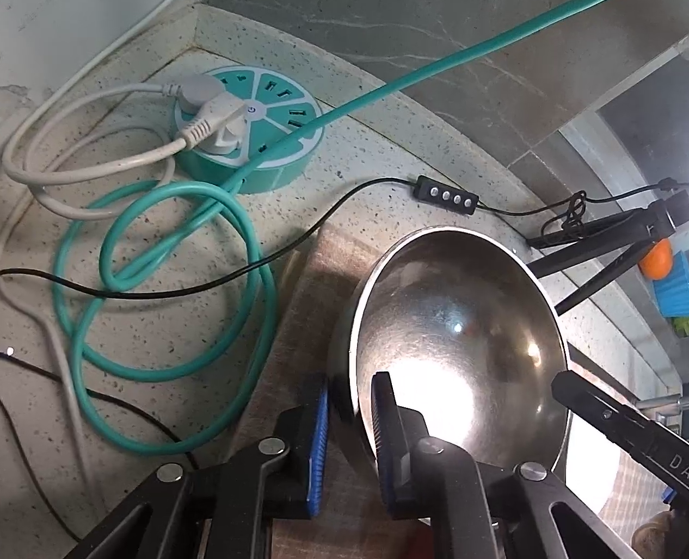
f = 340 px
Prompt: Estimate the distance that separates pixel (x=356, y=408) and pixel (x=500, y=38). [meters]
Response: Best guess: 0.176 meters.

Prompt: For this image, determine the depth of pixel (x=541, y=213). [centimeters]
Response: About 31.2 centimeters from the camera.

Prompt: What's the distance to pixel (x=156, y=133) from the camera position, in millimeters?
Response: It's roughly 212 millimeters from the lens.

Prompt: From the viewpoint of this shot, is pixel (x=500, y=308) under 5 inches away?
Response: no

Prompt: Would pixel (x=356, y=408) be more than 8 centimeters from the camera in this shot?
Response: yes

